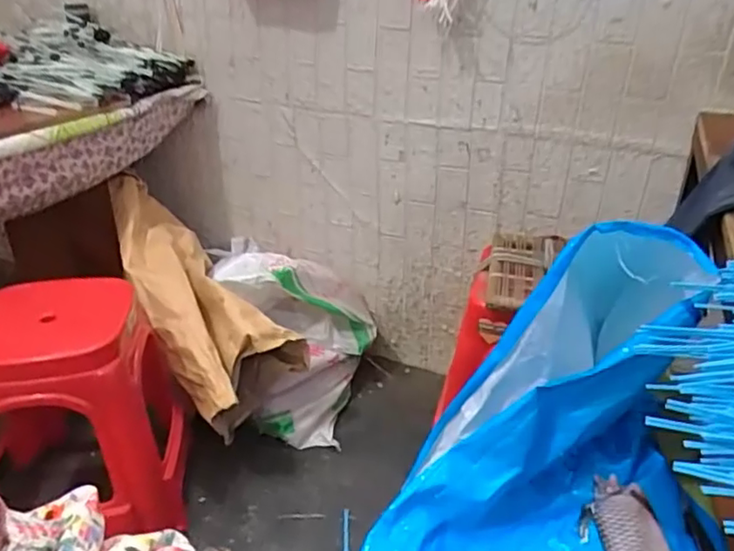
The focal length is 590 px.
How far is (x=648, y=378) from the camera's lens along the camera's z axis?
0.54 metres

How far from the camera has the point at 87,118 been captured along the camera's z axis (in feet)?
4.01

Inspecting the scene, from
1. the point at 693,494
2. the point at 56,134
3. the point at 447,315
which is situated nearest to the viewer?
the point at 693,494

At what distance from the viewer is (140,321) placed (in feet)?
3.82

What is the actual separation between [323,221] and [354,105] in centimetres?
34.2

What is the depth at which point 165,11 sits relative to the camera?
1451 millimetres

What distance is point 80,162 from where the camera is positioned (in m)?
1.26

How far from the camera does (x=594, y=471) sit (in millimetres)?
615

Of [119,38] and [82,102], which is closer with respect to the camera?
[82,102]

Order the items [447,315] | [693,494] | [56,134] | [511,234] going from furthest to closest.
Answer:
1. [447,315]
2. [511,234]
3. [56,134]
4. [693,494]

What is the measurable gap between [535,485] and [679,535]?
150mm

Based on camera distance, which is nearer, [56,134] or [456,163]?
[56,134]

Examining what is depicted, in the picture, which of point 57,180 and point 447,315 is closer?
point 57,180

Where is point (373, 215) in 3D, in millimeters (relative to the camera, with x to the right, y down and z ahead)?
(17, -156, 1547)

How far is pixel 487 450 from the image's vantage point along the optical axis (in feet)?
1.88

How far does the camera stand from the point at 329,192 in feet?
5.11

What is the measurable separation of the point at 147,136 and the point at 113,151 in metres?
0.12

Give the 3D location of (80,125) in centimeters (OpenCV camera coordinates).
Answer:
(-59.0, -30.8, 122.0)

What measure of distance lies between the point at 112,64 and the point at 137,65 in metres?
0.06

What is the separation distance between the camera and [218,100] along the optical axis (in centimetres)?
153.0

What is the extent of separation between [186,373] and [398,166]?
68.8cm

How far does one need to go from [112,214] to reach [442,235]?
849mm

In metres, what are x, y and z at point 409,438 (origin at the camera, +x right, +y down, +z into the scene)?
(0.107, 0.410, 1.493)
